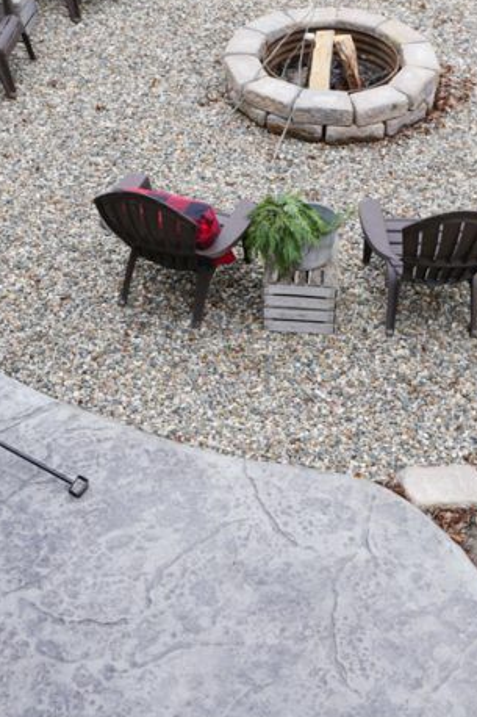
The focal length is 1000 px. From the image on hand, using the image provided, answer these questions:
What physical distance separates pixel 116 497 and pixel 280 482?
677mm

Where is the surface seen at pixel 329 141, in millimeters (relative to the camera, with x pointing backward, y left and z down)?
(-5993, -552, -1318)

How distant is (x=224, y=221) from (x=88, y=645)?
208 cm

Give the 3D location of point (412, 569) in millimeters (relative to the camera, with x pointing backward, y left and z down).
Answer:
(-3929, -653, 787)

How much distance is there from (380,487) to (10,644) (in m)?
1.59

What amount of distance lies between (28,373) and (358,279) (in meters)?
1.75

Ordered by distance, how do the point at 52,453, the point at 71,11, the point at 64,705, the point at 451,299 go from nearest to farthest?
the point at 64,705, the point at 52,453, the point at 451,299, the point at 71,11

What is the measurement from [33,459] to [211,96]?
312 cm

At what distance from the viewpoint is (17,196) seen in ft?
18.4

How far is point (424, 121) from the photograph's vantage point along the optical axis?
618cm

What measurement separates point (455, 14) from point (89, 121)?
113 inches

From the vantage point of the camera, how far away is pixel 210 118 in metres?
6.16

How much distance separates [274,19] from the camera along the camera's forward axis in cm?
658

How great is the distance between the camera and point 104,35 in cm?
690

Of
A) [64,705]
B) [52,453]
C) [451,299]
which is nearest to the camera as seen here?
[64,705]

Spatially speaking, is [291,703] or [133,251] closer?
[291,703]

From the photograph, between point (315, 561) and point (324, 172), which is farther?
point (324, 172)

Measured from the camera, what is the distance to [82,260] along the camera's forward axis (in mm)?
5254

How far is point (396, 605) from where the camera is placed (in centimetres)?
382

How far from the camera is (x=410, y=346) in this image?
15.8 ft

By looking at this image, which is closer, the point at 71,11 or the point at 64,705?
the point at 64,705

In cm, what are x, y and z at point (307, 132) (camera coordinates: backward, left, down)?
(-599, -42, -138)

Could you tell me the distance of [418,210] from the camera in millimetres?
5549
